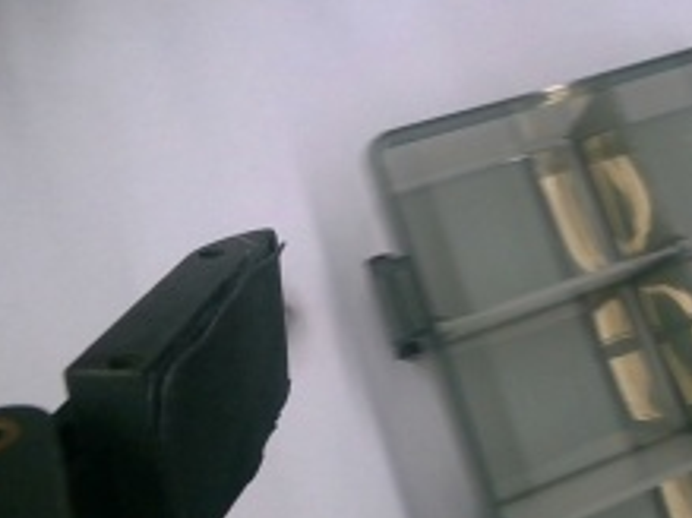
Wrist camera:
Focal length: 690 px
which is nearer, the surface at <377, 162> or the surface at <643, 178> surface at <377, 162>
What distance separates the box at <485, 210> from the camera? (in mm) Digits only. 205
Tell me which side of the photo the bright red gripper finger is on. The left, but it's black
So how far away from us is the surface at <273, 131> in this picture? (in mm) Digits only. 216
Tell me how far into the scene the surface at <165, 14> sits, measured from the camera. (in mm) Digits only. 226
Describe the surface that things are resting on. A plain, whitish surface
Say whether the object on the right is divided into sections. Yes, it has dividers that split it into several sections.
